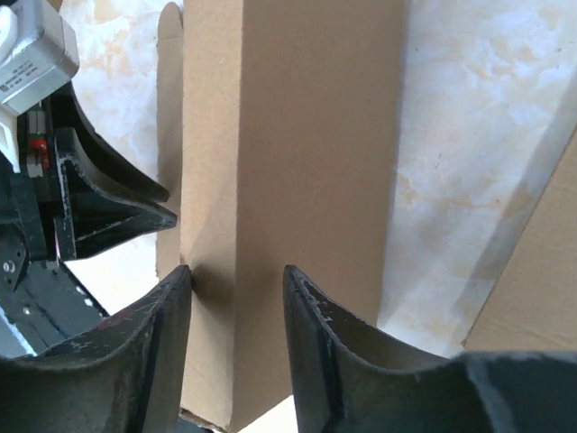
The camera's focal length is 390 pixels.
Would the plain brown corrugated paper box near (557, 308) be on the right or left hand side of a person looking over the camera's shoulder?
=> Right
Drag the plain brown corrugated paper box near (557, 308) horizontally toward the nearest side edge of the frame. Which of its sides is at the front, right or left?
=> Right
